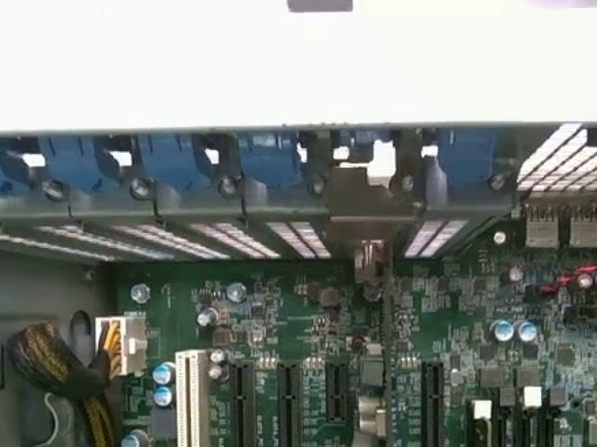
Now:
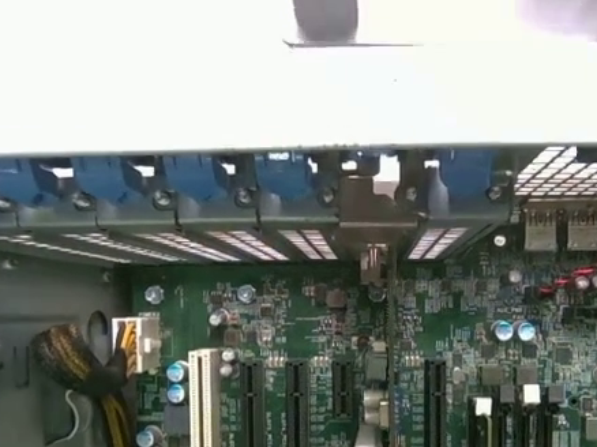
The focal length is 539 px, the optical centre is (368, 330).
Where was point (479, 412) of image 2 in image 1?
[477, 415]
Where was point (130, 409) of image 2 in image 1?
[114, 413]
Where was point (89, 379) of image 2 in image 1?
[68, 381]
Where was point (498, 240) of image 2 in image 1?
[497, 237]
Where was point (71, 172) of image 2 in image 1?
[42, 159]
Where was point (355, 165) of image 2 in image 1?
[347, 152]
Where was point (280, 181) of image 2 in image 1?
[266, 169]
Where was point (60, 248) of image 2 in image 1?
[37, 243]
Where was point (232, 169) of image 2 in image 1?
[215, 156]
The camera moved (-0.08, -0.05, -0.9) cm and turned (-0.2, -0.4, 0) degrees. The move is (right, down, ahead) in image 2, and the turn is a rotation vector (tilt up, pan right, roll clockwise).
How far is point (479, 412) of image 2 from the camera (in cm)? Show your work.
Match in image 1: (477, 415)
Lens distortion: small
Without the rotation = (477, 415) rotated by (0.2, 0.4, 0) degrees = (481, 413)
Parallax in x = 481 - 479 = 2 px, too small to triangulate
Depth ~ 22.3 cm
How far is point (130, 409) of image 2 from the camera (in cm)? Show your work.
Match in image 1: (114, 413)
Lens distortion: small
Without the rotation = (114, 413) rotated by (0.2, 0.4, 0) degrees = (119, 411)
Parallax in x = 119 - 130 = -11 px
Pixels from centre = 119 - 368 = -249 px
Depth = (focal length * move right - pixels from centre * move ahead) / parallax = (539 * (-0.08) - (-249) * (-0.9)) / (-11) = (-43.12 - 224.1) / (-11) = -267.22 / (-11) = 24.3 cm
